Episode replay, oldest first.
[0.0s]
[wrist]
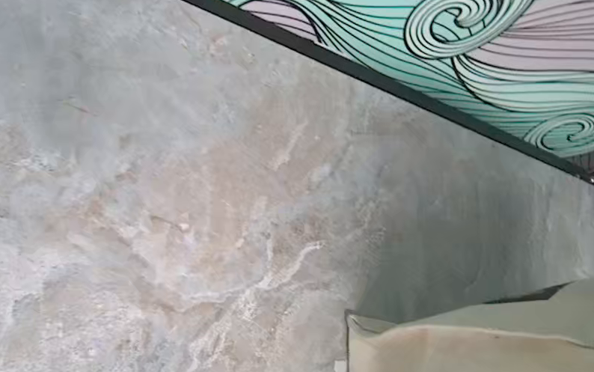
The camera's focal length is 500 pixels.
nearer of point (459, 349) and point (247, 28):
point (459, 349)
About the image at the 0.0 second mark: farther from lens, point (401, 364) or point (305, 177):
point (305, 177)
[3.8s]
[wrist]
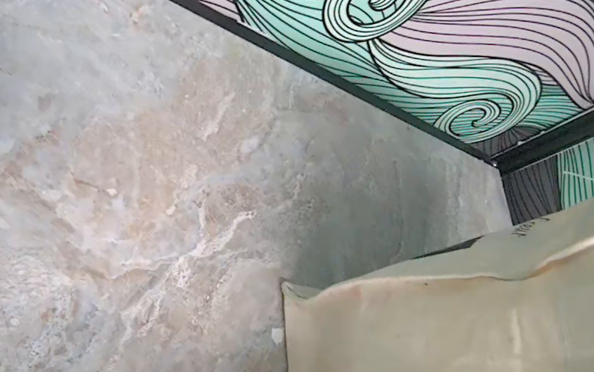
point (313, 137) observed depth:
23.5in
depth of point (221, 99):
20.2in
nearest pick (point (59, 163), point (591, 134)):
point (59, 163)
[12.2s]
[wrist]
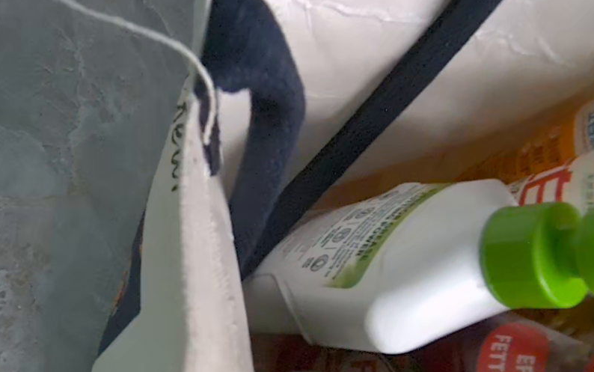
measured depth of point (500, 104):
9.9in
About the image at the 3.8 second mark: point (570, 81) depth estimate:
33.0in
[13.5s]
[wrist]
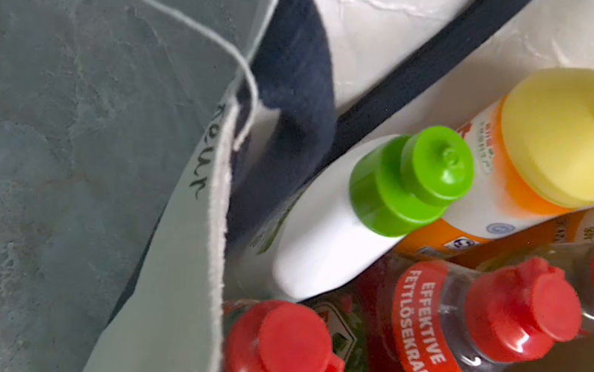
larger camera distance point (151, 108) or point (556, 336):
point (151, 108)
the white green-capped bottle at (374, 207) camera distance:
7.0in
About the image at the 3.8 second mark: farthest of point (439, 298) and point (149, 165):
point (149, 165)
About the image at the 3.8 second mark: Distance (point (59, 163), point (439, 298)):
11.4in
